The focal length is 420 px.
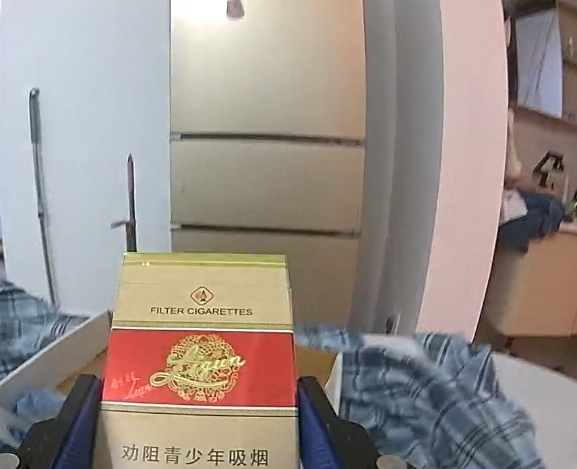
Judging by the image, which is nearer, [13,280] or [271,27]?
[271,27]

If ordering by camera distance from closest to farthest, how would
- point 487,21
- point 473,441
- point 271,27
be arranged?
point 473,441, point 271,27, point 487,21

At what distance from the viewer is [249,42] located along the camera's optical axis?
3.257 ft

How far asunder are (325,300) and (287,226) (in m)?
0.235

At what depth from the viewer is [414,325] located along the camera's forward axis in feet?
4.222

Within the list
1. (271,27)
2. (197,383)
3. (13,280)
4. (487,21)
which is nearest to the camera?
(197,383)

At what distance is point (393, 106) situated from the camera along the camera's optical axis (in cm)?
156.0

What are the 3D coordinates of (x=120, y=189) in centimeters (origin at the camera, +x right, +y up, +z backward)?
(-66.0, 19.1, -154.8)

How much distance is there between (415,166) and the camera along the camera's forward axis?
136.8 centimetres

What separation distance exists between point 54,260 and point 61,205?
0.827 ft

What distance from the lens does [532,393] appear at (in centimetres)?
37.9

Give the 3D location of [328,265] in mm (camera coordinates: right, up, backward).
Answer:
(110, -81, -1124)

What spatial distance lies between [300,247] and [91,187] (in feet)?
3.126

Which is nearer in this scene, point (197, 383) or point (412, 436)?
point (197, 383)

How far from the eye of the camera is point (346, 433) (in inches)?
3.53

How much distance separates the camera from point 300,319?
1158 mm

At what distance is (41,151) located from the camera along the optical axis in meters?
1.487

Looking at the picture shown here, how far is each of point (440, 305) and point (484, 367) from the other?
93.5 cm

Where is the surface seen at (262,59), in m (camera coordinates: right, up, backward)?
(-0.048, 0.452, -1.006)

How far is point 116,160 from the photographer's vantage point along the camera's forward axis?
1.522 m

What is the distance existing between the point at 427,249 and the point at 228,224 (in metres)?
0.622

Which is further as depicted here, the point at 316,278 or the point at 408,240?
the point at 408,240

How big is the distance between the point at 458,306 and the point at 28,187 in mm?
1731
